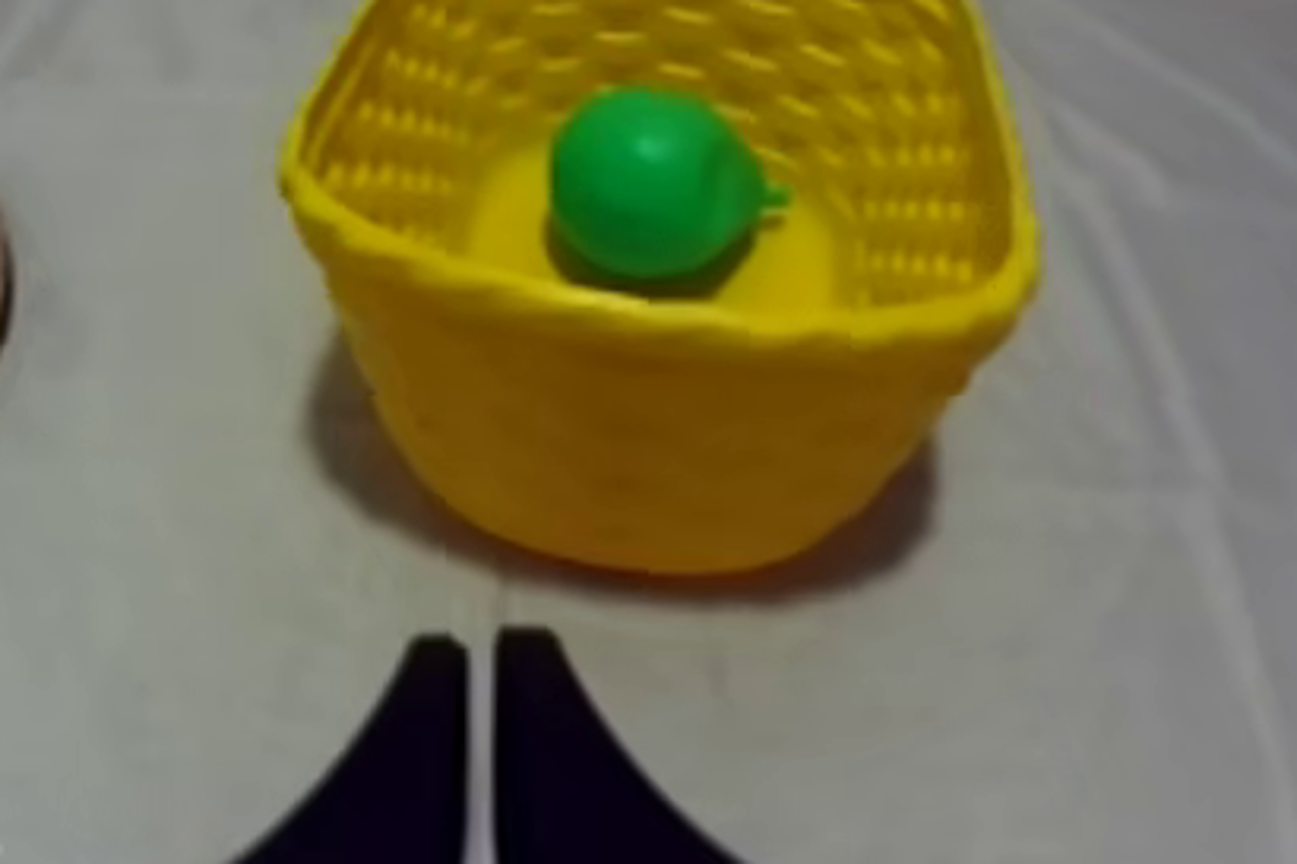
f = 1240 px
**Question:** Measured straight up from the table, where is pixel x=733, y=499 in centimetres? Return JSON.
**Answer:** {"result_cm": 4.5}

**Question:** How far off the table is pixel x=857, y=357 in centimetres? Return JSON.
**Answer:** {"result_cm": 9.7}

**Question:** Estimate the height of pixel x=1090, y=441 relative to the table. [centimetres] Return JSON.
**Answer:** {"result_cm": 0.0}

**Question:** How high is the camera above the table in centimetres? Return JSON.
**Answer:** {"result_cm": 26.9}

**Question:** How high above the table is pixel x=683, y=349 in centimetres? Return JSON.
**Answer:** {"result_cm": 9.8}

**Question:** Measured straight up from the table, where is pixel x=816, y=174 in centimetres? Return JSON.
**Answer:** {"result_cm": 1.6}

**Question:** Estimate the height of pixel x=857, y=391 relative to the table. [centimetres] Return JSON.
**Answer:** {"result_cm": 8.4}

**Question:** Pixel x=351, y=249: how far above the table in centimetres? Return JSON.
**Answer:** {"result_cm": 10.0}

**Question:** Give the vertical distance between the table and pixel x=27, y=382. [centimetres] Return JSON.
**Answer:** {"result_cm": 0.0}

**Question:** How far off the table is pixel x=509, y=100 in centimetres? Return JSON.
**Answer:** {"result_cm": 2.9}

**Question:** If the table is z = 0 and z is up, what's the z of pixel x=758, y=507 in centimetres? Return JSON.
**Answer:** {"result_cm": 4.1}

